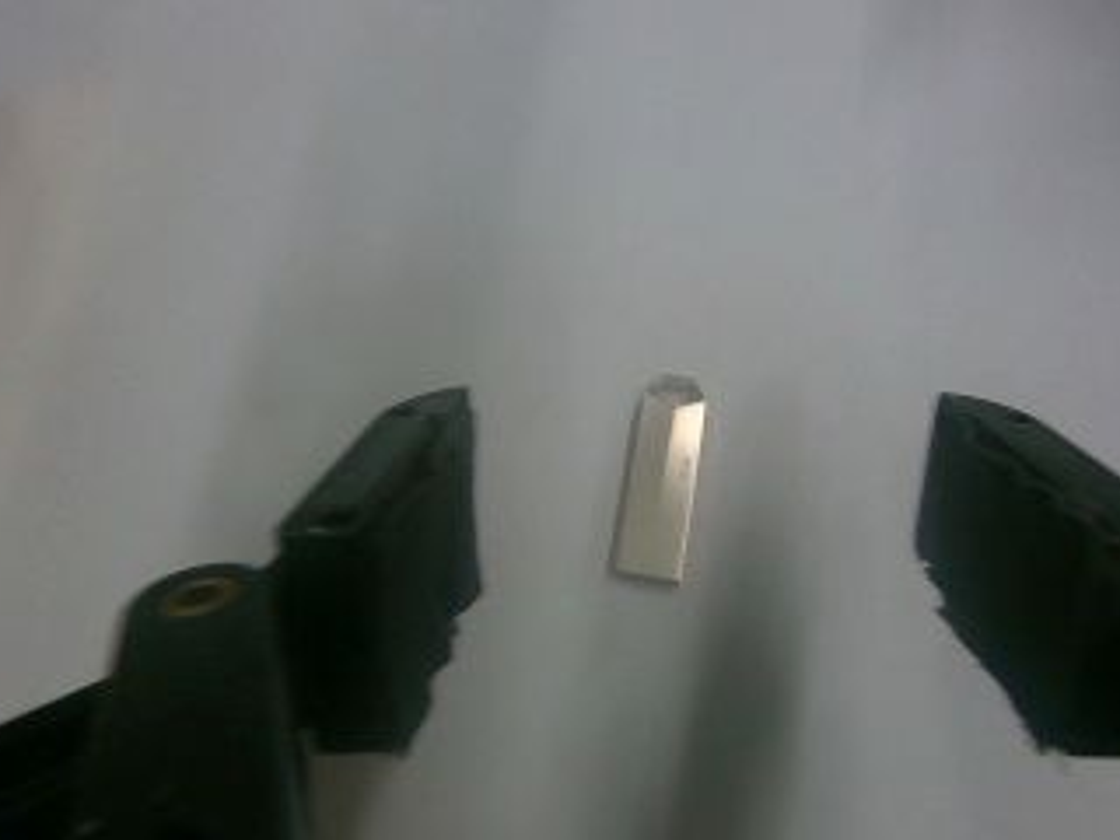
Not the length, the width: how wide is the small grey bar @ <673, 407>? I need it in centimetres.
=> 1.3 cm
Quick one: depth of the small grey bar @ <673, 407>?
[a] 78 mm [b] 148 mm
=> [b] 148 mm
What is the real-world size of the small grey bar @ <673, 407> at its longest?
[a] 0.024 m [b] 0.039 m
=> [b] 0.039 m
